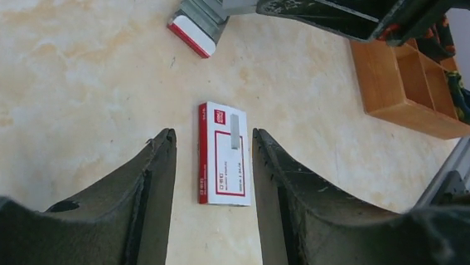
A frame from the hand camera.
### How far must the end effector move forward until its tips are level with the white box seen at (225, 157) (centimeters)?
4.1 cm along the approach axis.

